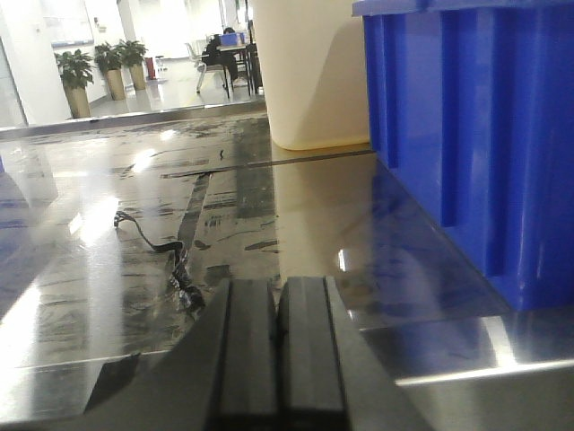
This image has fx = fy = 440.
(1) Quick one: depth of point (207,117)? Measure in cm. Format: JSON
Solution: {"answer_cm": 87.9}
(2) Does point (143,151) fall at a range of less than 90 cm from the camera? Format: JSON
Solution: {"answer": true}
(3) point (19,356) or point (542,115) nearer to camera
Format: JSON
Solution: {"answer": "point (542,115)"}
(4) Looking at this photo, what's the depth of point (109,404)? Measure in cm. Format: JSON
Solution: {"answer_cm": 6.8}
(5) Which is farther out, point (455,215) or point (491,167)? Format: JSON
Solution: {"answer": "point (455,215)"}
(6) Between point (491,167) and point (19,356), what's the distance? Measure in cm. Format: JSON
Solution: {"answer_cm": 27.8}
